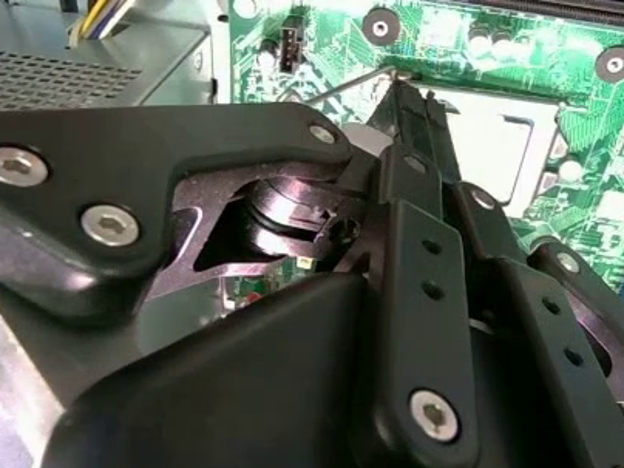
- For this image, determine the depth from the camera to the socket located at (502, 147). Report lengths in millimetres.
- 203 mm.
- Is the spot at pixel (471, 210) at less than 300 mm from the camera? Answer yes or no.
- Yes.
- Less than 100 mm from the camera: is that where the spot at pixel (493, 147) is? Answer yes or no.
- No.
